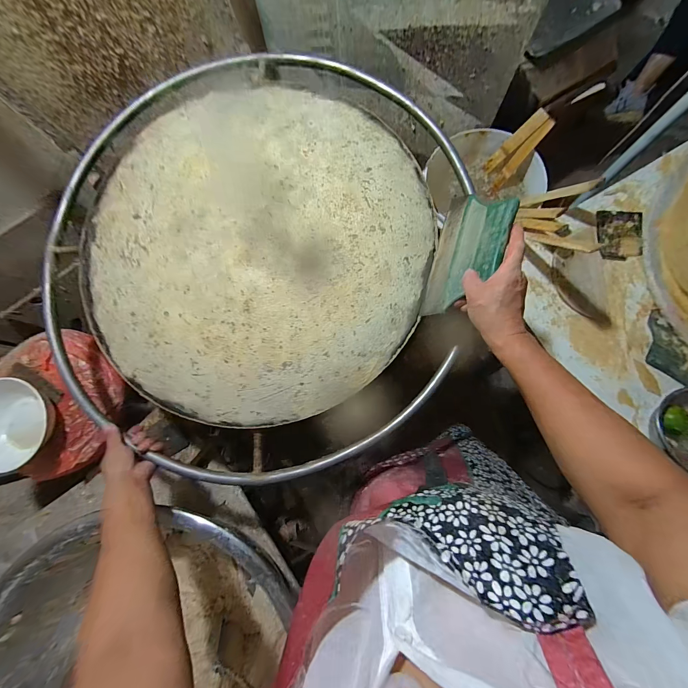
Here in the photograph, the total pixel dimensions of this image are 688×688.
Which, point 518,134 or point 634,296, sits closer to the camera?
point 634,296

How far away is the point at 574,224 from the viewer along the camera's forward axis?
0.682 meters

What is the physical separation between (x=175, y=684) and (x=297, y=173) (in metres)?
0.683

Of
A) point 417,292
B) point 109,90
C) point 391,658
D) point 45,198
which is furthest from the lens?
point 45,198

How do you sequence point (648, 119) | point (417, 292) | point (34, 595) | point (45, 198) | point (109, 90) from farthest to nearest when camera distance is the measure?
point (648, 119) → point (45, 198) → point (109, 90) → point (34, 595) → point (417, 292)

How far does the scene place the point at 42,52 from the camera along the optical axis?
1.849 ft

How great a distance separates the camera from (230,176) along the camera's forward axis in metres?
0.548

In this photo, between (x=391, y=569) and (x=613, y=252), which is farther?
(x=613, y=252)

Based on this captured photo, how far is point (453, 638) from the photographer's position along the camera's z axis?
0.187 meters

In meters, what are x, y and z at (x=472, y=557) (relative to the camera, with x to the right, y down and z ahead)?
(0.090, 0.150, 0.208)

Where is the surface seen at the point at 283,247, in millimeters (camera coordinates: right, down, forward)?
(-106, -171, 526)

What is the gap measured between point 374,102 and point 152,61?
53.4cm

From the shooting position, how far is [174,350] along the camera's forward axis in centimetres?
50.9

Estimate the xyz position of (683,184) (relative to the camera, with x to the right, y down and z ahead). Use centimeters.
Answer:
(75.2, -35.4, 66.0)

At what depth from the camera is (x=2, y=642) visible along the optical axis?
522 millimetres

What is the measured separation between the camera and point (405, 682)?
175 millimetres

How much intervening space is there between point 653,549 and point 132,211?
820mm

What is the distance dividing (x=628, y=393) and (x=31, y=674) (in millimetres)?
1273

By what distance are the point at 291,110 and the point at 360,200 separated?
230 mm

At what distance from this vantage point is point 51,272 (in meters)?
0.585

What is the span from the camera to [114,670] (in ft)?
0.815

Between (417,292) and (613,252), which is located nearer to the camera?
(417,292)

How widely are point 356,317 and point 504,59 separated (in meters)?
0.699
